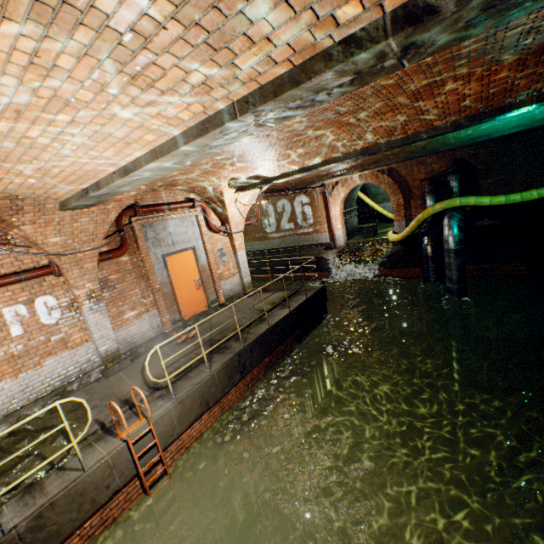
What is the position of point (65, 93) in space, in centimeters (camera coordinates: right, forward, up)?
(-159, 210, 138)

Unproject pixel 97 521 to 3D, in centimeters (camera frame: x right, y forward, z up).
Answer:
(-294, 458, -420)

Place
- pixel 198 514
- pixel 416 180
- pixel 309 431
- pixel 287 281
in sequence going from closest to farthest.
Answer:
pixel 198 514 → pixel 309 431 → pixel 416 180 → pixel 287 281

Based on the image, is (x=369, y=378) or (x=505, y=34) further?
(x=369, y=378)

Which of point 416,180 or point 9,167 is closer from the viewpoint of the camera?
point 9,167

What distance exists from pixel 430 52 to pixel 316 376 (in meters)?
10.6

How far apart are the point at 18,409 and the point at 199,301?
190 inches

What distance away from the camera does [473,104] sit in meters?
4.81

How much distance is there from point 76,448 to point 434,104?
829 centimetres

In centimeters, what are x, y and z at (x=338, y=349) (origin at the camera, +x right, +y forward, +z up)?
(388, 1584, -453)

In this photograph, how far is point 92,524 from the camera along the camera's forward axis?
452cm

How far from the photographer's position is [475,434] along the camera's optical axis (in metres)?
9.42

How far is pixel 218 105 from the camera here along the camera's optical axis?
2.41 metres

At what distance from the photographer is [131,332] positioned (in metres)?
7.34

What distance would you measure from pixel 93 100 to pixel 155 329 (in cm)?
672

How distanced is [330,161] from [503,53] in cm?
384

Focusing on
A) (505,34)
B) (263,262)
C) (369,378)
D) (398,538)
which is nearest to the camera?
(505,34)

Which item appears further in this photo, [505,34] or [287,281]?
[287,281]

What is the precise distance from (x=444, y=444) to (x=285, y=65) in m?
11.9

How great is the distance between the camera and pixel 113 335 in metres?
6.80

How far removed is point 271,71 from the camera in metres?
2.03

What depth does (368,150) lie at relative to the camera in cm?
642

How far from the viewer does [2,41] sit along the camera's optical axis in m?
1.58
